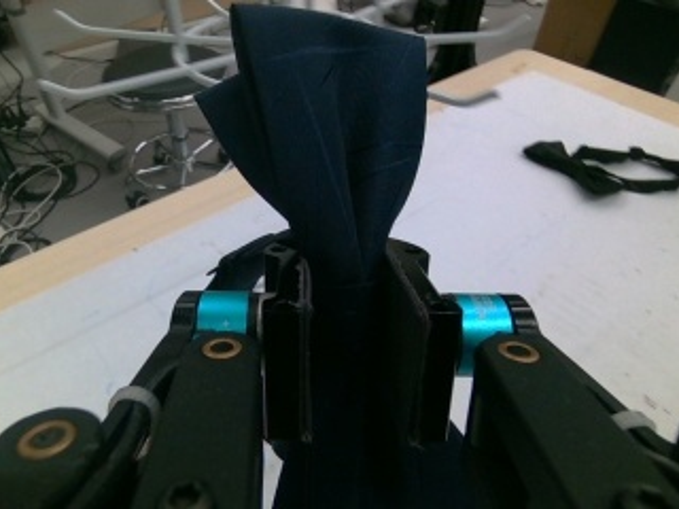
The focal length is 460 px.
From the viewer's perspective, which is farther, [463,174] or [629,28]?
[629,28]

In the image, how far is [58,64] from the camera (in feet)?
6.464

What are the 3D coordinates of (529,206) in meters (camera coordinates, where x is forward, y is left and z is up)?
(0.461, -0.181, 0.046)

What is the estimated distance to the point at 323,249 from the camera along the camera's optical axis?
0.304ft

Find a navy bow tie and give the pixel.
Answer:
(329, 160)

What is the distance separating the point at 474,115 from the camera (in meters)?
0.577

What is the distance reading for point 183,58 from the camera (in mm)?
1123

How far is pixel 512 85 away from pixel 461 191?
25.4cm

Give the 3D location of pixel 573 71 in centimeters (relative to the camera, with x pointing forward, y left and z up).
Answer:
(70.7, -34.2, 27.0)

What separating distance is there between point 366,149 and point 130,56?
4.247 ft

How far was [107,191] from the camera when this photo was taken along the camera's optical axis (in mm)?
1428

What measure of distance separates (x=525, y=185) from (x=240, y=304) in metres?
0.455

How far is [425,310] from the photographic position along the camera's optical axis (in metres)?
0.080

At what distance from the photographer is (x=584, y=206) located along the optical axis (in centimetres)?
46.5

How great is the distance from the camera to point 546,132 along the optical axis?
556 mm

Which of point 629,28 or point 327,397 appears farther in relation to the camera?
point 629,28

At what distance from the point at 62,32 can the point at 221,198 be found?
4.726 ft

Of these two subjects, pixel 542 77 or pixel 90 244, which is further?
pixel 542 77
